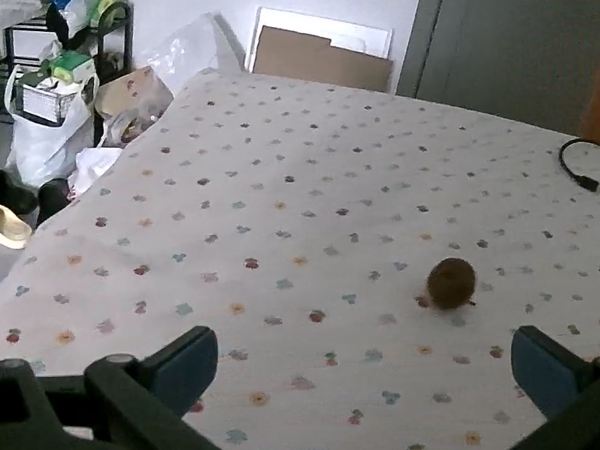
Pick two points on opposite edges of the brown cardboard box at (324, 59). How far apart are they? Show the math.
Actual size: about 44.5 cm
Opposite edges: (257, 48), (391, 71)
Size in pixels = sqrt((391 - 257)^2 + (71 - 48)^2) = 136 px
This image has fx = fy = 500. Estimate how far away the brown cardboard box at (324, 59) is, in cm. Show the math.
Depth = focal length * actual size / size in pixels = 500 * 44.5 / 136 = 163.6 cm
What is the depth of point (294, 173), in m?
0.322
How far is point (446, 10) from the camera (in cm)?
149.4
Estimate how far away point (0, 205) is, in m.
1.137
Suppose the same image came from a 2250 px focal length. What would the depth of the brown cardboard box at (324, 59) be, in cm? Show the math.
Depth = focal length * actual size / size in pixels = 2250 * 44.5 / 136 = 736.2 cm
